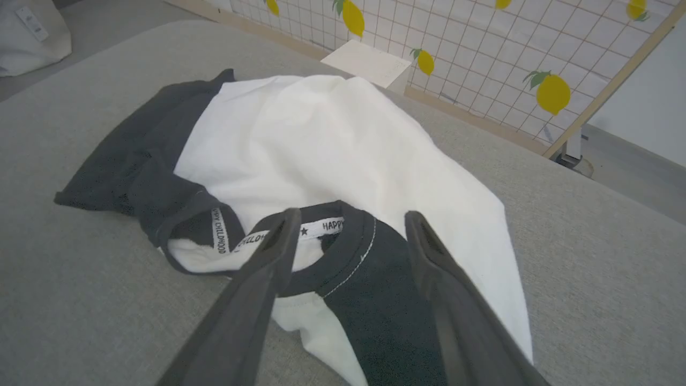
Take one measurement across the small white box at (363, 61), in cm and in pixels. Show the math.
True size ≈ 21.8 cm
Endpoints: (334, 50), (400, 75)
Size in the image = √((400 - 334)² + (75 - 50)²) = 71 px
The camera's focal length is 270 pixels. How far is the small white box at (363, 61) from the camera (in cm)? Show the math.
Depth = focal length · true size / size in the image = 270 · 21.8 / 71 = 82.9 cm
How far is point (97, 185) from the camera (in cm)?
19.8
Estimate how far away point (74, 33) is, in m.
1.080
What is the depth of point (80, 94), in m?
0.308
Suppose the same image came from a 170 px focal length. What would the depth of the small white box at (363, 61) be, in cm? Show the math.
Depth = focal length · true size / size in the image = 170 · 21.8 / 71 = 52.2 cm
